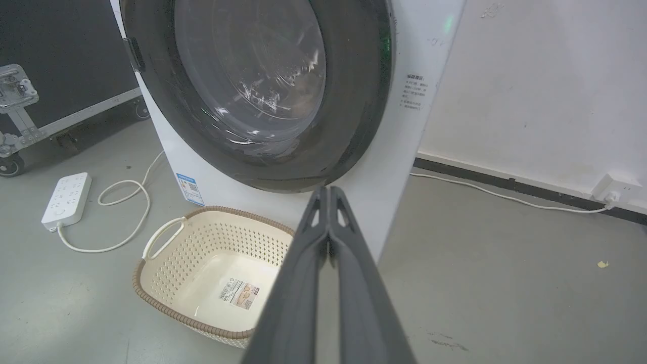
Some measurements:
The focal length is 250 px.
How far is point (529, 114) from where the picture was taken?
0.774 metres
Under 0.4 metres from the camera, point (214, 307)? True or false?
false
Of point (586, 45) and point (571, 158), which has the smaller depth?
point (586, 45)
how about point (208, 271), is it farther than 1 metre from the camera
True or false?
false
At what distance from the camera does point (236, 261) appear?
0.685 metres
